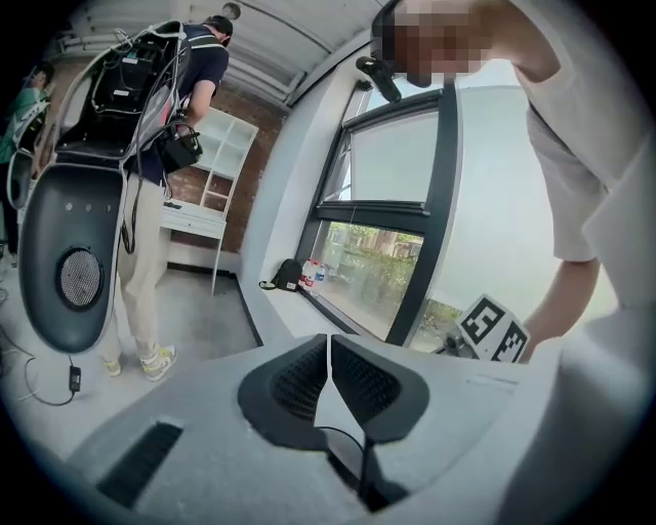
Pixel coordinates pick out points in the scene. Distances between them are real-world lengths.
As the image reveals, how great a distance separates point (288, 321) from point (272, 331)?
157 millimetres

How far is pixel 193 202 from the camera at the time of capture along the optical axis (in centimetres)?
135.8

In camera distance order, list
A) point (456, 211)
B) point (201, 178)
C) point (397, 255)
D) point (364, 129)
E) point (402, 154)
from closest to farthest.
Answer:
point (456, 211)
point (397, 255)
point (402, 154)
point (364, 129)
point (201, 178)

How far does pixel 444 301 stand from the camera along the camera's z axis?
543mm

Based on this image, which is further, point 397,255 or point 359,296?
point 359,296

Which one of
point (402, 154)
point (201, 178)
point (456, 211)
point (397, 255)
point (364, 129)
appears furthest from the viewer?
point (201, 178)

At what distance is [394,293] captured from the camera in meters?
0.731

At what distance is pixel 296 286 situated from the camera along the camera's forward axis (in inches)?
45.49

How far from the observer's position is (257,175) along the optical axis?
68.65 inches

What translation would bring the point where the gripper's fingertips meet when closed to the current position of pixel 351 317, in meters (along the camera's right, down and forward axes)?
(0.139, 0.290, 0.776)

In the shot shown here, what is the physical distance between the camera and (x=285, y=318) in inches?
30.06

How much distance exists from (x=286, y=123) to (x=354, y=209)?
5.933 feet

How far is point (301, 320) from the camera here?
79.4cm

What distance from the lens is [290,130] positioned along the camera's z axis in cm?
132.5

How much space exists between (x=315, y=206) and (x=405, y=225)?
726mm

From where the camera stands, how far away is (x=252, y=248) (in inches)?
53.84

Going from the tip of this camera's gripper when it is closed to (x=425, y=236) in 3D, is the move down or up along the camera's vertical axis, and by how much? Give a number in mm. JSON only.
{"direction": "up", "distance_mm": 146}

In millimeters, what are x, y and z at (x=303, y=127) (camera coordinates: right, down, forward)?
(-189, -1113, 1055)

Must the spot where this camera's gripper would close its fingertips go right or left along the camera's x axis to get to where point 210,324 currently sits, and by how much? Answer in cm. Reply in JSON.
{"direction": "left", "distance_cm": 85.6}

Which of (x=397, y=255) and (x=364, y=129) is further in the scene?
(x=364, y=129)

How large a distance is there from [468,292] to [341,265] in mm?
721

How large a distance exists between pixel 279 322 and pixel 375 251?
651 millimetres

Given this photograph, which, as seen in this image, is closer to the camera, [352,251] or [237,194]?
[352,251]

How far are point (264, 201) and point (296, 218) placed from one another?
48.4 cm

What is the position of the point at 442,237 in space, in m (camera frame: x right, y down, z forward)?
(0.427, -0.084, 0.490)

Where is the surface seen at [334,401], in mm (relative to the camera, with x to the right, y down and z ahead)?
(27, 472, 408)

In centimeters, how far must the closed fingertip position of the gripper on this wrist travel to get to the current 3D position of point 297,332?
64.7
